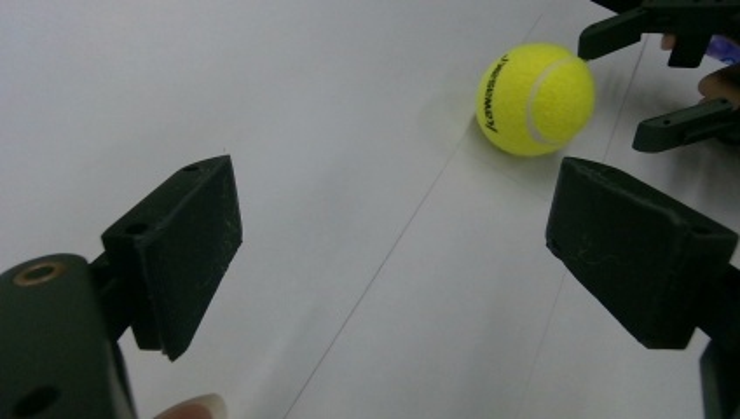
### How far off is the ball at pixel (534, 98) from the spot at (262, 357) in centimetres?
19.1 cm.

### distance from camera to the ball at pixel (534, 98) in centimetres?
20.5 cm.

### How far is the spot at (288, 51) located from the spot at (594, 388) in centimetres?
27.3 cm.

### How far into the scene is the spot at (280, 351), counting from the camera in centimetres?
17.3 cm.

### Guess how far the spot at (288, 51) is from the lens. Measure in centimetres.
26.2 cm.

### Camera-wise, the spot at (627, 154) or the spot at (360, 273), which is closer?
The spot at (360, 273).

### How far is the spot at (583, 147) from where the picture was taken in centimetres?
27.2 cm.

